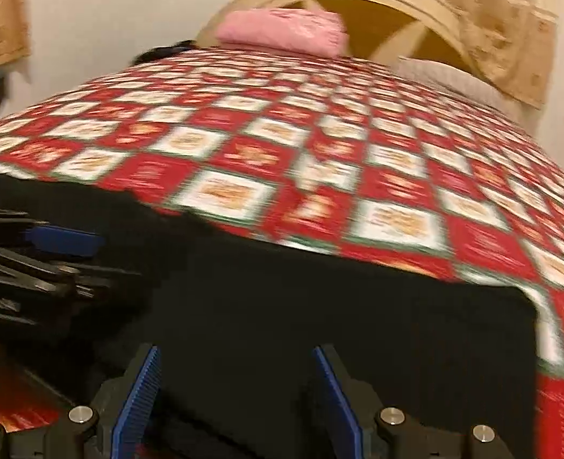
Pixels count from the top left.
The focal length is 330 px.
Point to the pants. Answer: (337, 323)
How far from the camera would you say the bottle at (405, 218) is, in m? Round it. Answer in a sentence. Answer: I can't see the bottle here.
